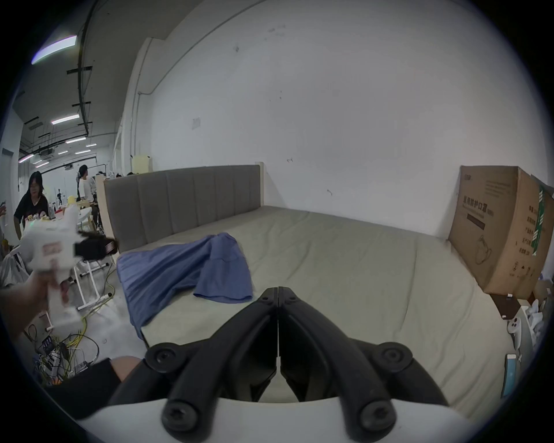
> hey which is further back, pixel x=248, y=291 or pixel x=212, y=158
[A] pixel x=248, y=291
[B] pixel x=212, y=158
B
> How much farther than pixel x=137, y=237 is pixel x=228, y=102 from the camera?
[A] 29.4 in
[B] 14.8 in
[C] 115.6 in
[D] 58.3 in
A
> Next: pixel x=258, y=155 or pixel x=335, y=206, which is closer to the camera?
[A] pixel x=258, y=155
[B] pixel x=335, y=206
B
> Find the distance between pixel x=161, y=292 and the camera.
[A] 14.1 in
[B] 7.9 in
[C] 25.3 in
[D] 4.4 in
A
